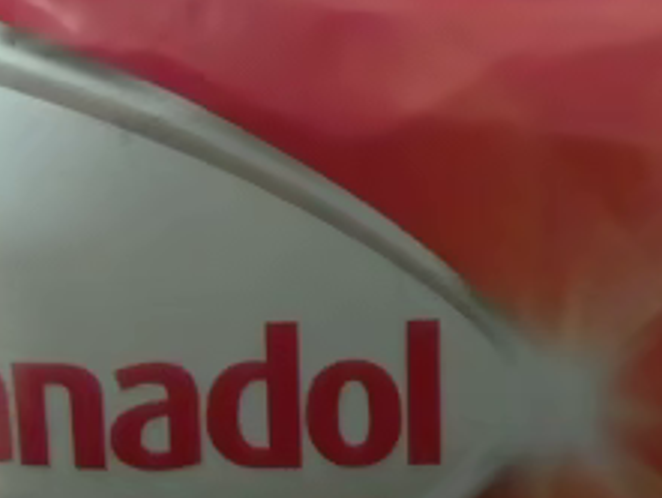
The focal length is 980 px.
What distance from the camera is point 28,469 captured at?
0.212ft

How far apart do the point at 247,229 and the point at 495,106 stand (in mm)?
17

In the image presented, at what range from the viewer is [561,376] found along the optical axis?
0.199 feet

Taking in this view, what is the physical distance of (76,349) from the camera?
0.206 ft

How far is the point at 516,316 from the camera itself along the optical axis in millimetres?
60

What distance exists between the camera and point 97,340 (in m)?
0.062

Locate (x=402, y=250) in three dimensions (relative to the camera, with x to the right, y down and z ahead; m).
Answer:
(0.004, 0.000, 0.060)

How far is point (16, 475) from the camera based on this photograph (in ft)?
0.213

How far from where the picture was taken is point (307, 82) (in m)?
0.058

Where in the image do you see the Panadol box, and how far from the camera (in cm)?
[399,322], 6.1 cm

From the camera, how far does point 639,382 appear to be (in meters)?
0.061

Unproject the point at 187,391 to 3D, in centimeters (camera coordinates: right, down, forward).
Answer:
(-0.9, 0.9, 6.2)
